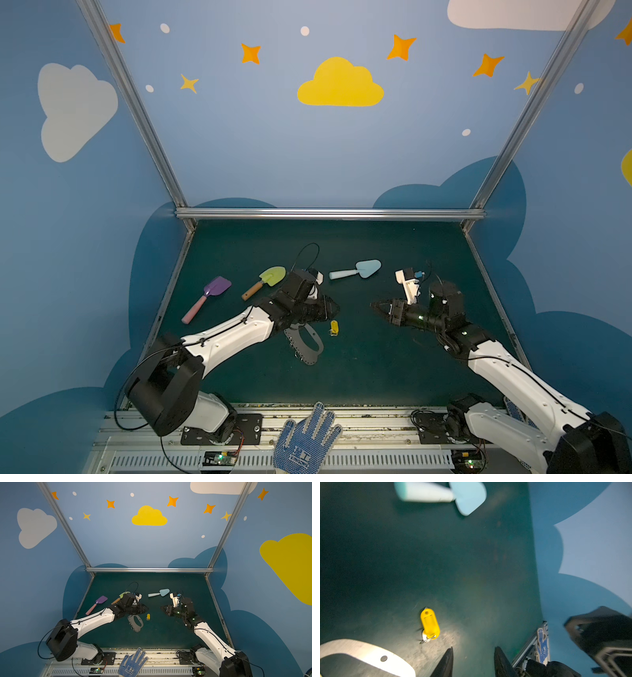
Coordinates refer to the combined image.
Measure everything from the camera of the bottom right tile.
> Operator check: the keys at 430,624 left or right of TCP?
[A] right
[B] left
B
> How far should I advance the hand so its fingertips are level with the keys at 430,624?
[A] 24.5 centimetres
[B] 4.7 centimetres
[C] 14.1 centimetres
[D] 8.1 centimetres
D
